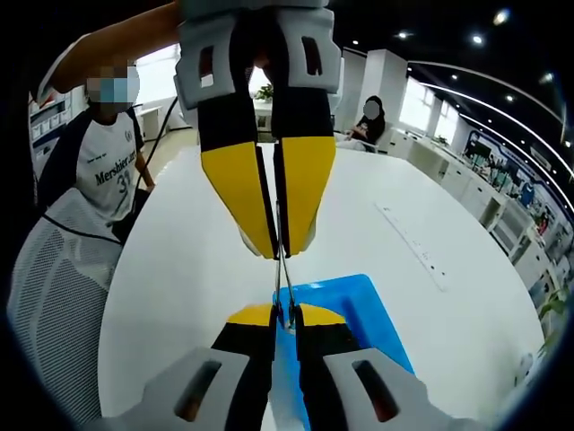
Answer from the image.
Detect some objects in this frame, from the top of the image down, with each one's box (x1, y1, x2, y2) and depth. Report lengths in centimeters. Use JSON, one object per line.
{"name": "green potted plant", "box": [255, 84, 274, 102], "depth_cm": 266.2}
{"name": "white cabinet", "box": [386, 131, 413, 159], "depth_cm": 268.2}
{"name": "blue plastic tray", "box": [275, 275, 414, 430], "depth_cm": 23.1}

